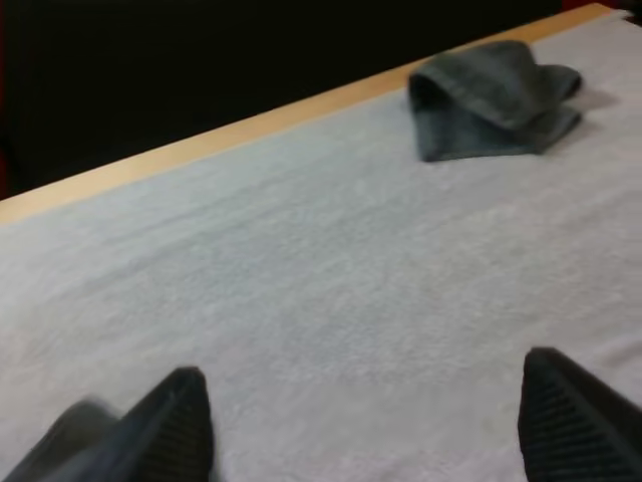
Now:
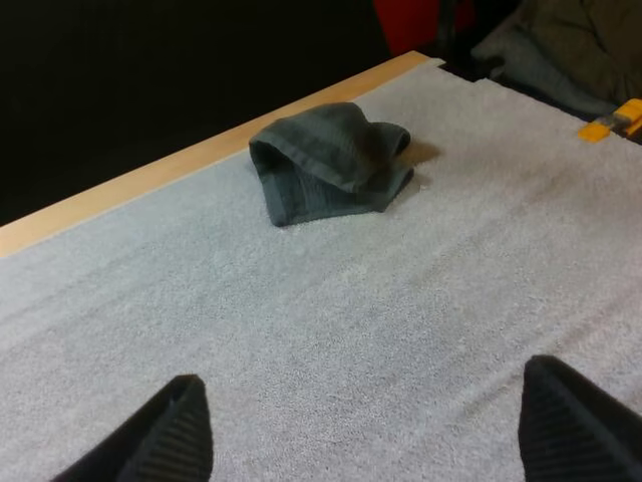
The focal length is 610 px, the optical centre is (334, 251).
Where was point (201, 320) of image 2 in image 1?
[338, 241]
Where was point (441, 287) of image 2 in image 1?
[601, 234]
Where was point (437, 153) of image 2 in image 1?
[612, 101]
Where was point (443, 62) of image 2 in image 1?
[631, 15]
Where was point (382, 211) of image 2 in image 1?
[541, 154]
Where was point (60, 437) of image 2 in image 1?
[199, 326]
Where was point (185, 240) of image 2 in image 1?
[331, 168]
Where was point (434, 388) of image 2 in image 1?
[580, 331]
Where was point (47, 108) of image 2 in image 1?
[220, 54]
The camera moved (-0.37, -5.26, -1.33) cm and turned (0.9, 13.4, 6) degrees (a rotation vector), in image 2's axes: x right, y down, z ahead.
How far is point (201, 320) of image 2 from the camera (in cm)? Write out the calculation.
Match in image 1: (338, 241)
Lens distortion: small
Without the rotation = (338, 241) rotated by (-0.9, -13.4, -6) degrees = (193, 258)
Shift in y = 258 - 320 = -62 px
Pixels from centre = 258 - 251 = 7 px
Depth = (focal length · move down - pixels from centre · move ahead) / shift = (610 · (-5.26) - 7 · (-1.33)) / (-62) = (-3208.6 - (-9.31)) / (-62) = -3199.29 / (-62) = 51.6 cm
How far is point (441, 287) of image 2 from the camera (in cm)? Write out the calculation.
Match in image 1: (601, 234)
Lens distortion: small
Without the rotation = (601, 234) rotated by (-0.9, -13.4, -6) degrees = (442, 226)
Shift in y = 226 - 287 = -61 px
Pixels from centre = 226 - 251 = -25 px
Depth = (focal length · move down - pixels from centre · move ahead) / shift = (610 · (-5.26) - (-25) · (-1.33)) / (-61) = (-3208.6 - 33.25) / (-61) = -3241.85 / (-61) = 53.1 cm
